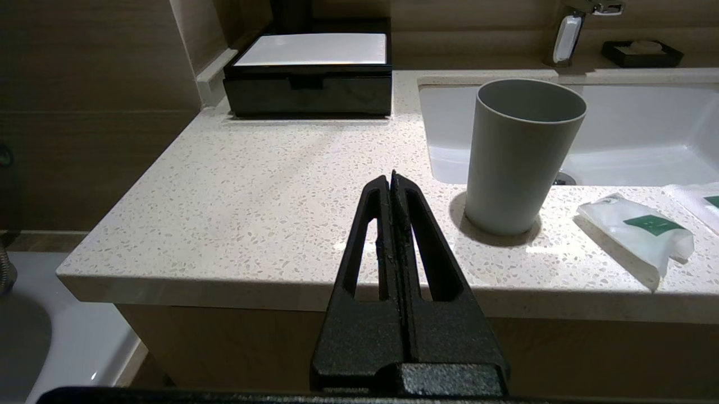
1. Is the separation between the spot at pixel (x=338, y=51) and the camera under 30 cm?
No.
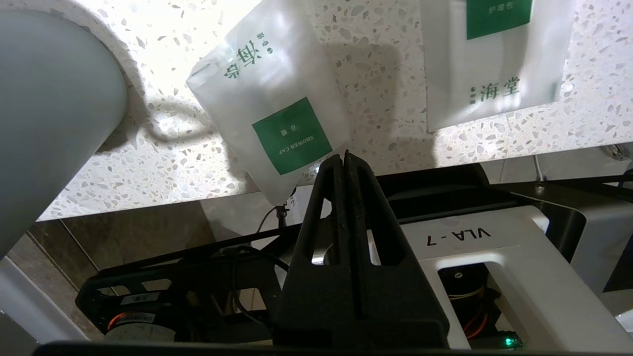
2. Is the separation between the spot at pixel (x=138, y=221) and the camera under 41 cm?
No.
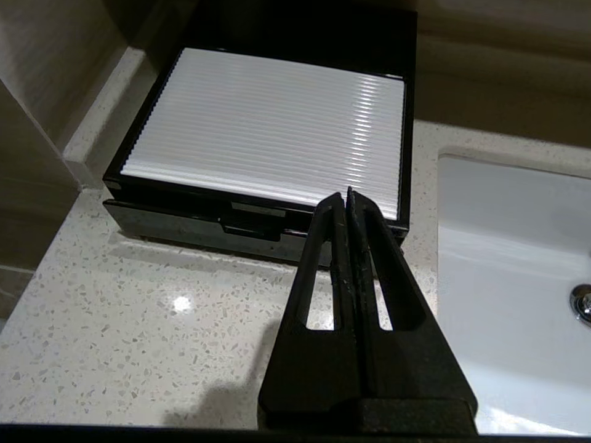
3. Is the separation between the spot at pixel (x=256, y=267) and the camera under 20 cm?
No.
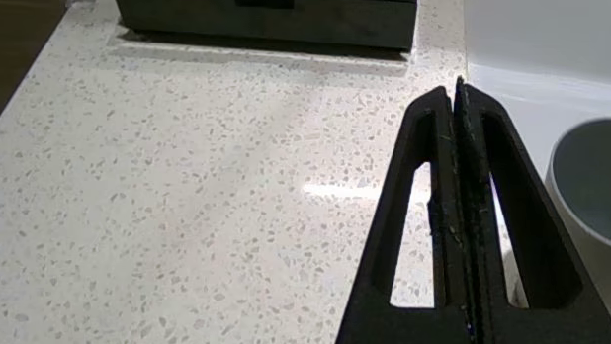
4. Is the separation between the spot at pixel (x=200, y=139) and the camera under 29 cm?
No.
